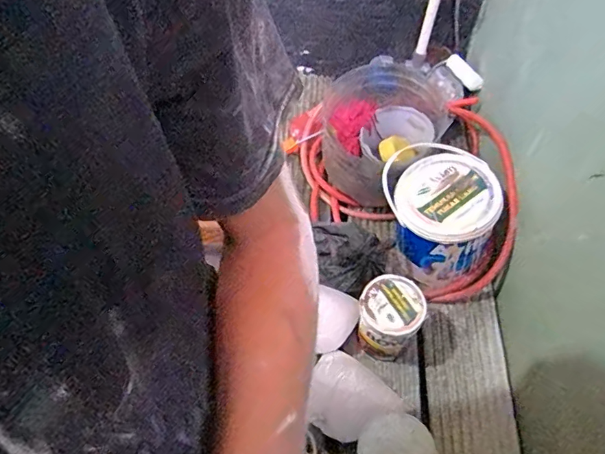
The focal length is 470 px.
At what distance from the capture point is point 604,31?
80.1 cm

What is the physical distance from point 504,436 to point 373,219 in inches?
18.69

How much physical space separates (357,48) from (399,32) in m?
0.114

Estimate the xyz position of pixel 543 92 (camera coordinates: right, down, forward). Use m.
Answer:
(0.567, -0.315, 1.106)

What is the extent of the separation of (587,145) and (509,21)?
0.346 metres

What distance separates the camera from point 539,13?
0.936m

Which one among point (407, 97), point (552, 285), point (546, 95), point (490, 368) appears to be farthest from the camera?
point (546, 95)

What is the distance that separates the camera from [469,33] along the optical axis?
1049 millimetres

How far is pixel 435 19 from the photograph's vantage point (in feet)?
3.326

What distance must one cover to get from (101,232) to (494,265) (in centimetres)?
75.4

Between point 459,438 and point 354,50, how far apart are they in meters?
0.879

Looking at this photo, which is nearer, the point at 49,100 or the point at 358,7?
the point at 49,100

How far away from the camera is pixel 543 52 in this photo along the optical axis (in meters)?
1.011

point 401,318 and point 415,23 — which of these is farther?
point 415,23

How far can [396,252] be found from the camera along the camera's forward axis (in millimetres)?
943

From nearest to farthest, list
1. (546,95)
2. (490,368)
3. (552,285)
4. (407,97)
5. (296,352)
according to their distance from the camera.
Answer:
1. (296,352)
2. (552,285)
3. (490,368)
4. (407,97)
5. (546,95)

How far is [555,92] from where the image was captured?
42.13 inches

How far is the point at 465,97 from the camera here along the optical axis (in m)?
1.059

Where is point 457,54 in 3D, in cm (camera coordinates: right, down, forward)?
(35.0, -38.9, 106.1)

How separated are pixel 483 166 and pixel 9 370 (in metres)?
0.762

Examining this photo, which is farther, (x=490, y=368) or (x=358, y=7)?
(x=358, y=7)

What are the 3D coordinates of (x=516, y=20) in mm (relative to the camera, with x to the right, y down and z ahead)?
(459, -443, 1010)

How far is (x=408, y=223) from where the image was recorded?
79.9cm
